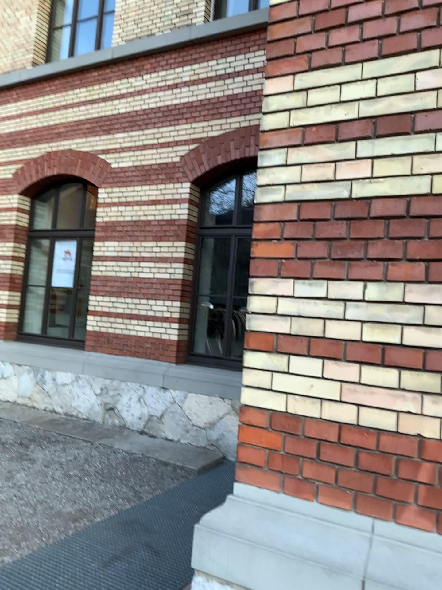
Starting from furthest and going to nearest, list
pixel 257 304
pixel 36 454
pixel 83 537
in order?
pixel 36 454 → pixel 83 537 → pixel 257 304

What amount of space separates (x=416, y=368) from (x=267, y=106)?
1127 mm

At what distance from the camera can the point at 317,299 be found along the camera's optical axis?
1.74m

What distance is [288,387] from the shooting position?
1.76 metres

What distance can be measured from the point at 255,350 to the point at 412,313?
0.58 meters

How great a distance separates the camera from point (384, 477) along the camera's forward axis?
5.17 feet

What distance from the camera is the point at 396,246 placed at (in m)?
1.63

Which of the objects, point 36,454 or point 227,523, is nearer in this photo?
point 227,523

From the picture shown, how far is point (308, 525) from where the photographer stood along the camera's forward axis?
1.66 m

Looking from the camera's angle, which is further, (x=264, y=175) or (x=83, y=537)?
(x=83, y=537)

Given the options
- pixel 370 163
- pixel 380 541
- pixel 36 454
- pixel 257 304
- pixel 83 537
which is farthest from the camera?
pixel 36 454

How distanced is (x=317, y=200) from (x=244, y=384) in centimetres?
75

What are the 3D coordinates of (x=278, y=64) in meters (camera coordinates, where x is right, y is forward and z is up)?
(0.23, 1.89, 0.87)

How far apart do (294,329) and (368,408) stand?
0.36 m

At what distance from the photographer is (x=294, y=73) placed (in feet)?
6.08

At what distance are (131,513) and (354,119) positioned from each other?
3.46 meters

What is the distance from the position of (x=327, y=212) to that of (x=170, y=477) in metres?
3.66

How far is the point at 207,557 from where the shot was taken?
171 centimetres

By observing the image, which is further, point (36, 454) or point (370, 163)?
point (36, 454)

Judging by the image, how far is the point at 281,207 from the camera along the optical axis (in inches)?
72.3

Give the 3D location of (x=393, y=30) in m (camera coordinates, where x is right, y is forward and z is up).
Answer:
(0.60, 1.70, 0.90)

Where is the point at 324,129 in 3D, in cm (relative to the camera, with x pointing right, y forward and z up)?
(38, 178, 58)

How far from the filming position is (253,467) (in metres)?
1.80
